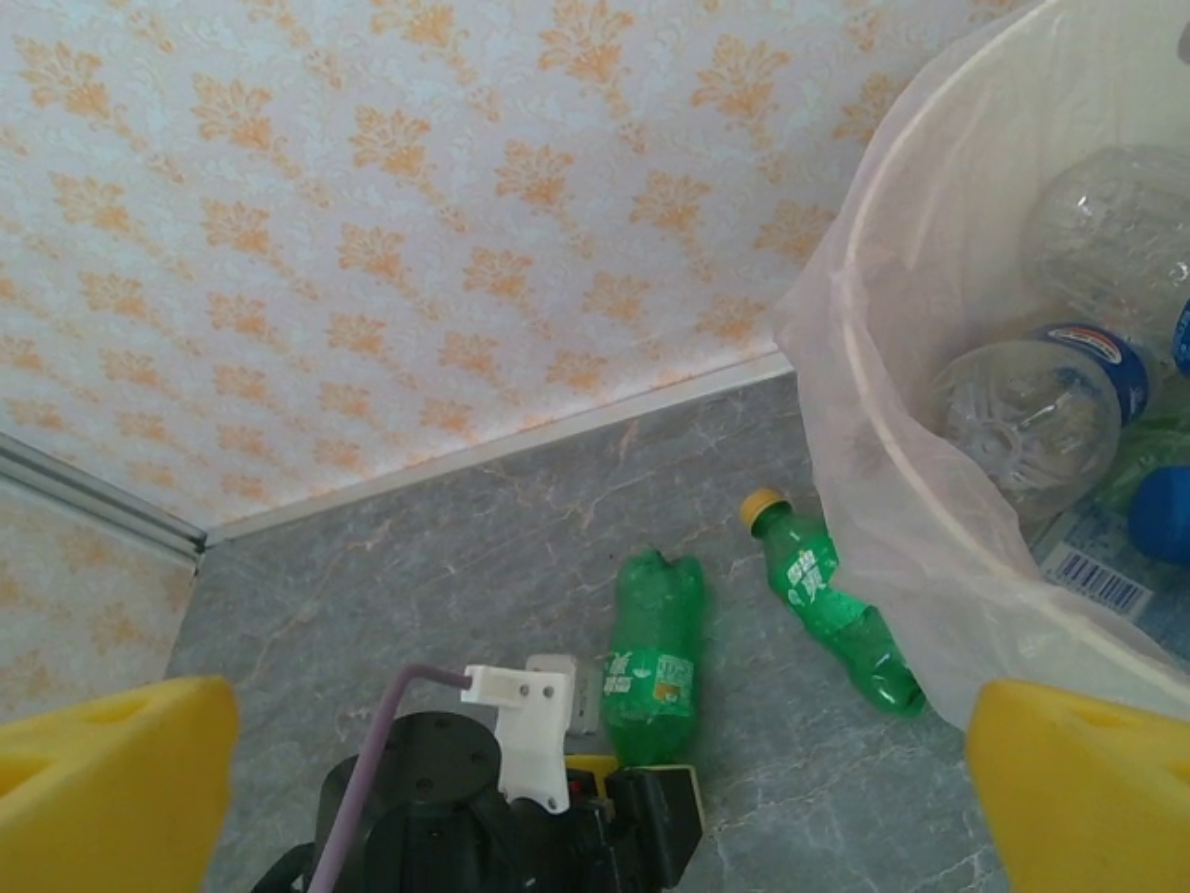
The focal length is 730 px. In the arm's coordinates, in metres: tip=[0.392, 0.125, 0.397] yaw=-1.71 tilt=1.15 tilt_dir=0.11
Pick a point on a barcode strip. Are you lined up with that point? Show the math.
Barcode strip: at (1088, 577)
Spot straight below the gripper: below the image
Gap right in the image ≈ 0.087 m
Gap up in the image ≈ 0.089 m
Image right, in the arm's axes = (cos(yaw), sin(yaw)) = (cos(-1.71), sin(-1.71)) = (-0.139, -0.990)
Image up, in the arm's axes = (-sin(yaw), cos(yaw)) = (0.990, -0.139)
Move = gap right × image right + gap up × image up = 0.087 × (-0.139, -0.990) + 0.089 × (0.990, -0.139) = (0.076, -0.099) m
Goal = tip + move = (0.392, 0.125) + (0.076, -0.099) = (0.468, 0.026) m
Distance to move = √(0.076² + (-0.099)²) = 0.125 m
Lined up (within 0.02 m)? 0.125 ≥ 0.02, so no
